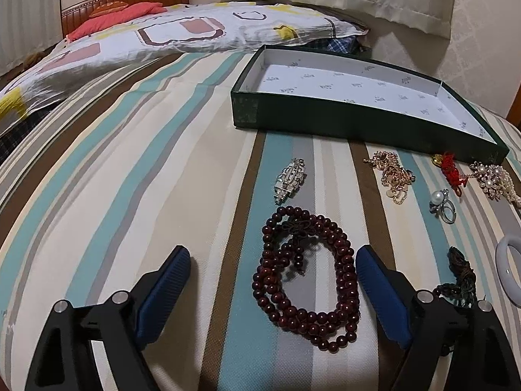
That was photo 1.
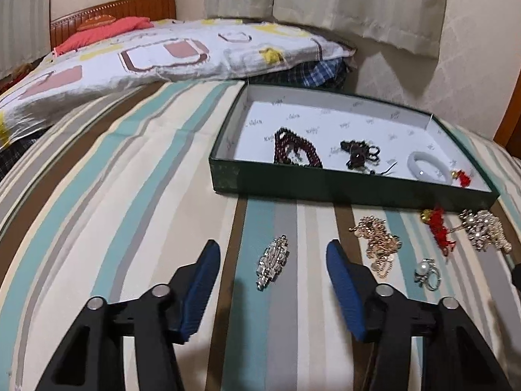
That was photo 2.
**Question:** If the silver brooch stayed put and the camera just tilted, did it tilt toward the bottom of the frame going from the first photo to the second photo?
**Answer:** no

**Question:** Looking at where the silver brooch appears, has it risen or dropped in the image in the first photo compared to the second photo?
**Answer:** risen

